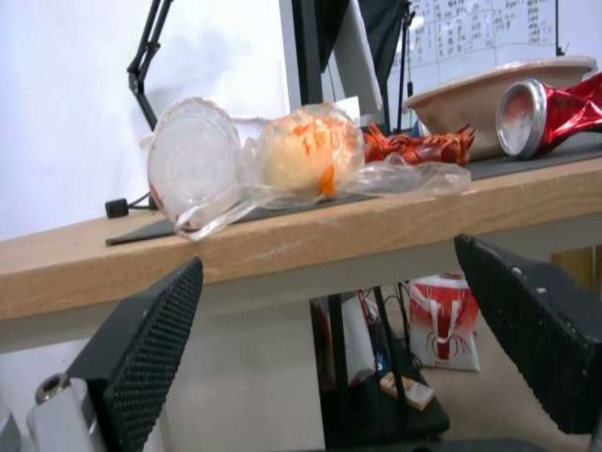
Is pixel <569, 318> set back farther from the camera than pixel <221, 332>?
no
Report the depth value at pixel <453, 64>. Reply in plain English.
In camera coordinates, pixel <453, 64> has a depth of 256.2 cm.
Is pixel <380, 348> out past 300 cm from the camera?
no
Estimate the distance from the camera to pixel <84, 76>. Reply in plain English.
The photo places pixel <84, 76> at a depth of 79.0 cm.
